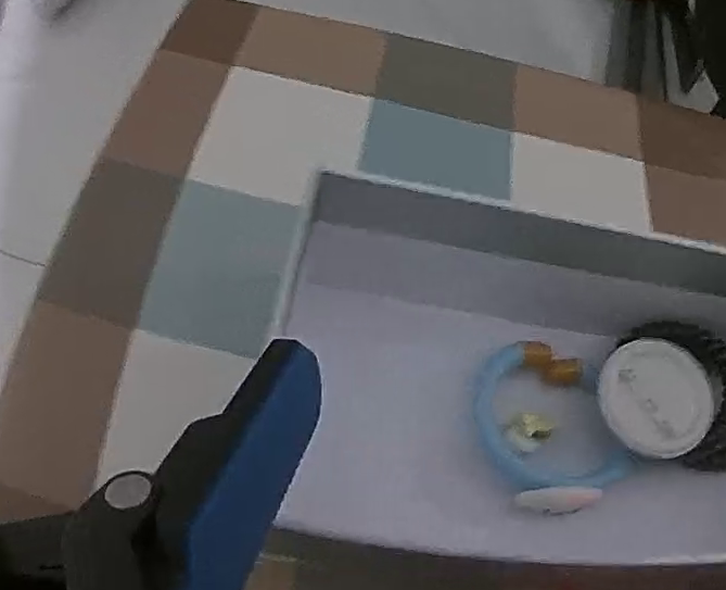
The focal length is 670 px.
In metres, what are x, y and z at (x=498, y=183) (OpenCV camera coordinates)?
(0.054, -0.045, 0.262)

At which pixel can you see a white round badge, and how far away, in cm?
[656, 401], 19.9 cm

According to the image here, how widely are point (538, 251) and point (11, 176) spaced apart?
703mm

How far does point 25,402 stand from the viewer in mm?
194

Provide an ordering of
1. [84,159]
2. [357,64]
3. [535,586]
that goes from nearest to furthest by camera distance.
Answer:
1. [535,586]
2. [357,64]
3. [84,159]

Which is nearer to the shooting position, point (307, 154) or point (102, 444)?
point (102, 444)

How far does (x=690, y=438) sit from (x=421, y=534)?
3.54 inches

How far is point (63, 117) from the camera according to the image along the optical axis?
74.9 cm

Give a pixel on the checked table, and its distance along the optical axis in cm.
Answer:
[236, 135], 25.3 cm

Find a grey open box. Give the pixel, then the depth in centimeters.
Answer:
(367,266), 21.2 centimeters

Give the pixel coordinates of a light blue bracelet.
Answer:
(512,444)

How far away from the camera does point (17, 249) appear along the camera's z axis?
2.186ft

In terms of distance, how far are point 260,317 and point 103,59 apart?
725 millimetres

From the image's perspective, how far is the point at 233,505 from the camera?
86 millimetres

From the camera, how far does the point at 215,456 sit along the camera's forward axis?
0.291ft

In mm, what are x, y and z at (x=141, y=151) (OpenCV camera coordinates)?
(-86, -50, 242)

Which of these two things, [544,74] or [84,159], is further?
[84,159]

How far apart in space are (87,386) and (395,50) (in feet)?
0.638

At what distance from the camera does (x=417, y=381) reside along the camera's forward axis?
214 millimetres

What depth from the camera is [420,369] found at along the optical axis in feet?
0.710

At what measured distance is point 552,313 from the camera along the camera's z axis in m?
0.219
